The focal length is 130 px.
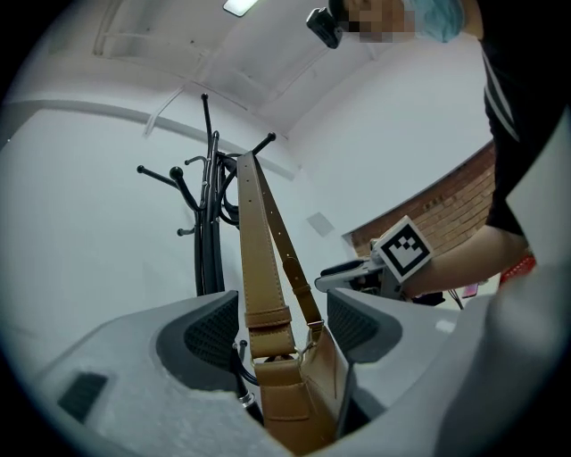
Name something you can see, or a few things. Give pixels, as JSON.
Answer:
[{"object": "wide strap", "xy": [258, 258]}]

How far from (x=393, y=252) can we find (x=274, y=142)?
1.61m

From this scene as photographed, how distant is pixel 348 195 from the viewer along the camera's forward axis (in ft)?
3.74

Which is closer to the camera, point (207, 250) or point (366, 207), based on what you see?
point (207, 250)

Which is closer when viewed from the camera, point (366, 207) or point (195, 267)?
point (195, 267)

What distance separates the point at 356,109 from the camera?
110.4cm

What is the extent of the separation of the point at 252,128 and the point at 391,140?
1.32m

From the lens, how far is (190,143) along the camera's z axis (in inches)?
25.70

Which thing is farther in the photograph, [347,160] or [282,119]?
[282,119]

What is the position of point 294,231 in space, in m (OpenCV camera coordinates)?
(0.064, 0.036, 0.981)

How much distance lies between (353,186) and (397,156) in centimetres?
46.2

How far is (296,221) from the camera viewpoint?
1056 mm

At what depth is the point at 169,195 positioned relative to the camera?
46.9cm

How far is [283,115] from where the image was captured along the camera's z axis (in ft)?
5.13

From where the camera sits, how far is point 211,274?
0.23m

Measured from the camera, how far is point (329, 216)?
1.23 metres

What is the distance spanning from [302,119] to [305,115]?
2.86 inches

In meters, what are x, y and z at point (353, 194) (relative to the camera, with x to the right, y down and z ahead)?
(0.599, -0.289, 1.106)
